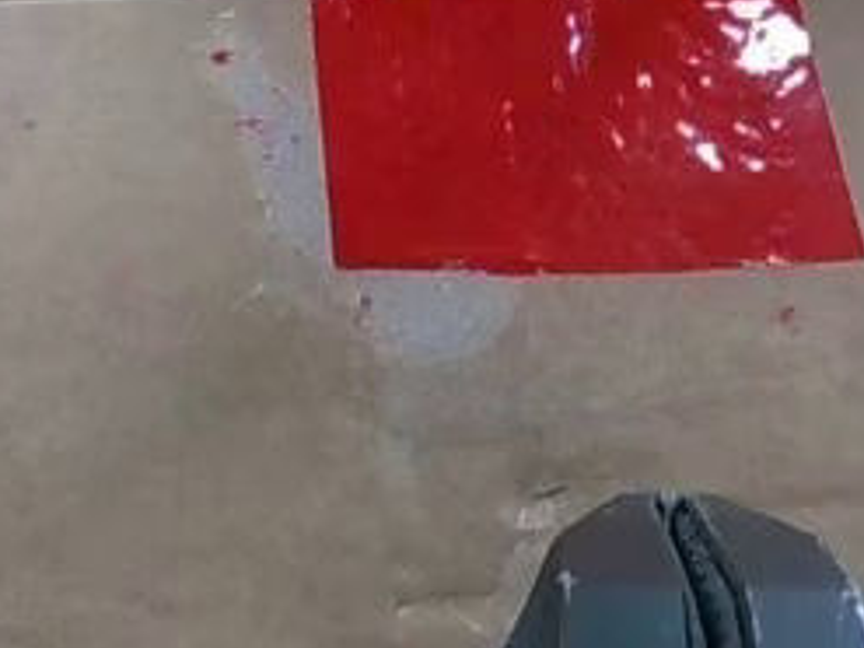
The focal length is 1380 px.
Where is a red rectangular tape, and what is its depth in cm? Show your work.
Location: (536, 117)
Opposite edges: (323, 115), (827, 115)
Apparent size = 827 − 323 = 504 px
Actual size ≈ 4.1 cm
Depth = focal length × actual size / apparent size = 1380 × 4.1 / 504 = 11.2 cm
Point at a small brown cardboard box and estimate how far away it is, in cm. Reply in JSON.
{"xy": [47, 548], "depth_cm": 9.3}
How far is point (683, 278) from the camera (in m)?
0.105
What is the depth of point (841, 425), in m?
0.099
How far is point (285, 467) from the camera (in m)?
0.095
